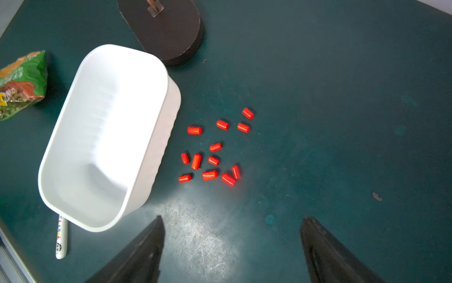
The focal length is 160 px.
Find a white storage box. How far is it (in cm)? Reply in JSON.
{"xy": [106, 149], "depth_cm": 31.0}
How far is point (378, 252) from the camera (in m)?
0.213
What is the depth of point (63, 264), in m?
0.291
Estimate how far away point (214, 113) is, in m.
0.283
